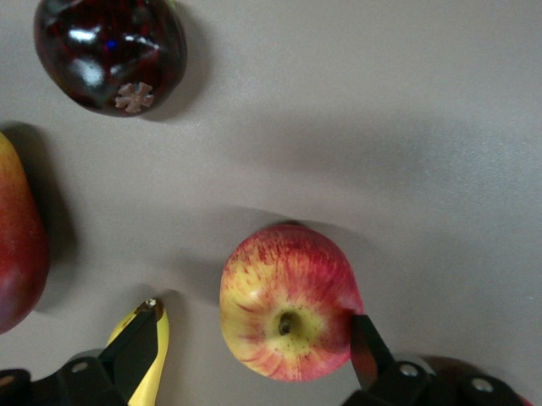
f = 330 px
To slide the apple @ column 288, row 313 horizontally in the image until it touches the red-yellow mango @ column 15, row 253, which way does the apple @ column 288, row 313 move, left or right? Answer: left
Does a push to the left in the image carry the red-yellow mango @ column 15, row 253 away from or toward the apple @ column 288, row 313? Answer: away from
